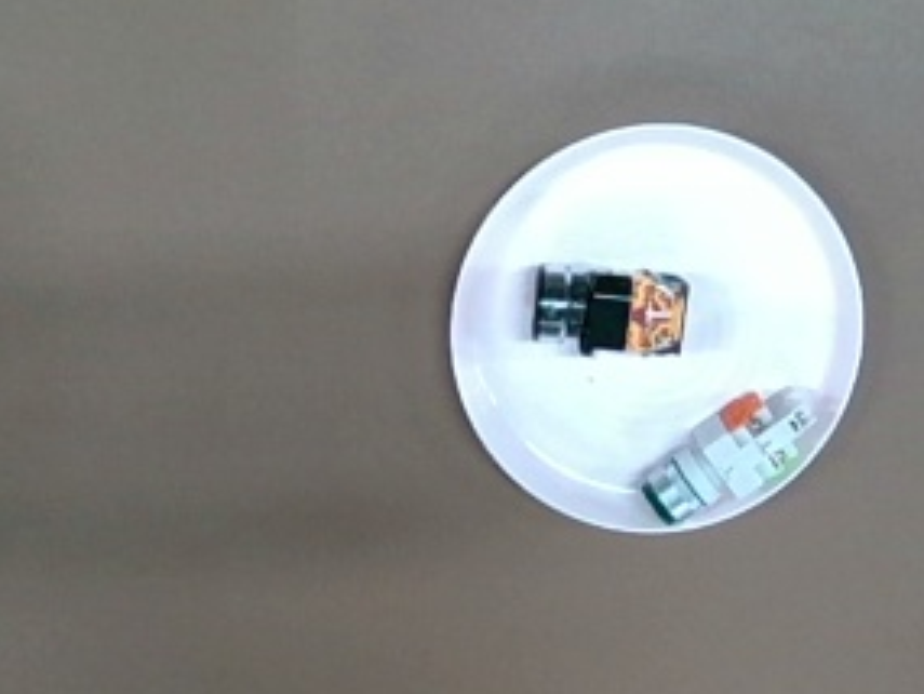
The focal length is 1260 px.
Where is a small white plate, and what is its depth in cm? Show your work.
Location: (695, 202)
Endpoints: (452, 327), (860, 327)
Size in pixels = 860 − 452 = 408 px
True size ≈ 18.5 cm
Depth = focal length × true size ÷ size in pixels = 1260 × 18.5 ÷ 408 = 57.1 cm
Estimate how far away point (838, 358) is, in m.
0.571
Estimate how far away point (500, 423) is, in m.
0.585
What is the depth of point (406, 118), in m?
0.553
